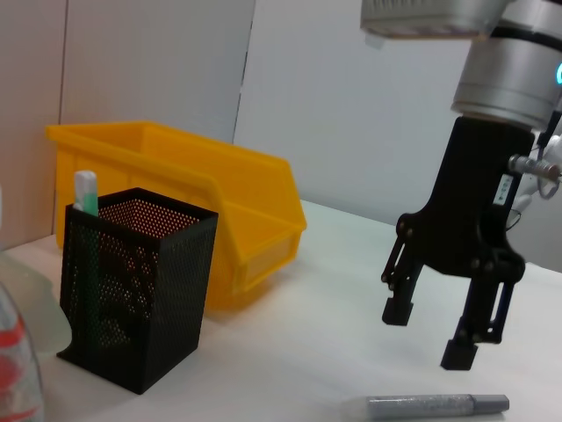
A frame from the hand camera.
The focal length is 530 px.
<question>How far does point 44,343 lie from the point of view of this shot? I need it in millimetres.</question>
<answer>About 305 mm.</answer>
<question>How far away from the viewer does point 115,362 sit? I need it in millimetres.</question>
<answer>About 349 mm.</answer>
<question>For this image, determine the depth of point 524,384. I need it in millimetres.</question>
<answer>About 449 mm.</answer>
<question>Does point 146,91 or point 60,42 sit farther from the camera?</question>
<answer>Point 146,91.</answer>
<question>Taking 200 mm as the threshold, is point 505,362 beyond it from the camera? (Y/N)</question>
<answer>Y.</answer>
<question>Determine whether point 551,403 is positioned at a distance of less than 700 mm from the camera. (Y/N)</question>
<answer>Y.</answer>
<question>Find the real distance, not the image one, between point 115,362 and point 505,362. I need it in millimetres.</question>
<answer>About 335 mm.</answer>
